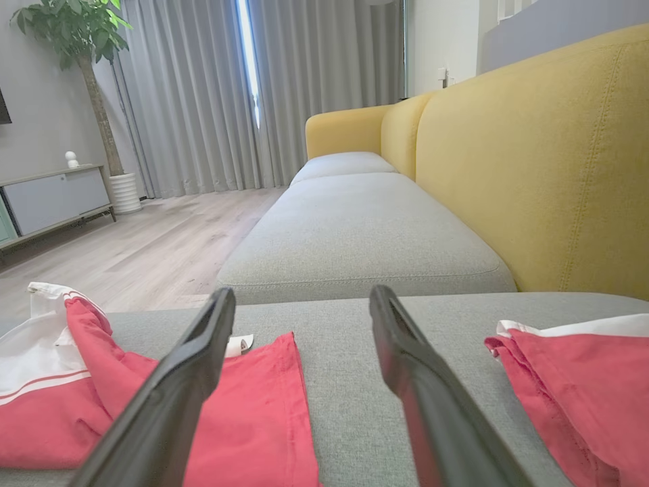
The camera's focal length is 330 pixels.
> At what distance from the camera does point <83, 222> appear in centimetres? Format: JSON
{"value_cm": 283.9}
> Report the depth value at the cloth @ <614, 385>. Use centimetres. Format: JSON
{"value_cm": 20.4}
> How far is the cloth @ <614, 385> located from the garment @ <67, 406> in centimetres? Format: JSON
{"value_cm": 37.7}
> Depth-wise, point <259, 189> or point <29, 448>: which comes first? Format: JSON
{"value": "point <29, 448>"}
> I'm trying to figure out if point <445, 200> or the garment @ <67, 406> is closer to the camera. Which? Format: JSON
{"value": "garment @ <67, 406>"}
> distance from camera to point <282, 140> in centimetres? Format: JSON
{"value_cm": 359.0}
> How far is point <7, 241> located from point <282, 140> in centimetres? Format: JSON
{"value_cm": 252.2}
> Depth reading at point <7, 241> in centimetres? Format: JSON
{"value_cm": 183.4}
